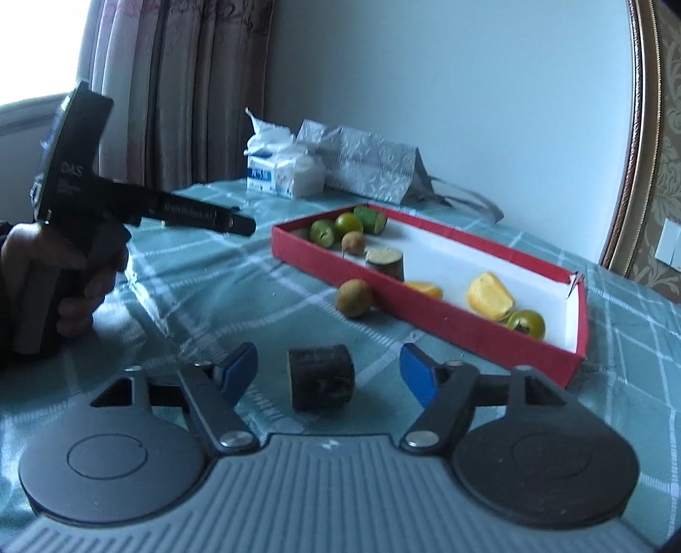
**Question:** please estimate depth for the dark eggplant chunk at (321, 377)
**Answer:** around 158 millimeters

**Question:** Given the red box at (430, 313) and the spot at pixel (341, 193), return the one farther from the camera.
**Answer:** the spot at pixel (341, 193)

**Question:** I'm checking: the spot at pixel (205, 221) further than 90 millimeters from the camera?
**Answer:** yes

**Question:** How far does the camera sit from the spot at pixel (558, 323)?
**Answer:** around 262 millimeters

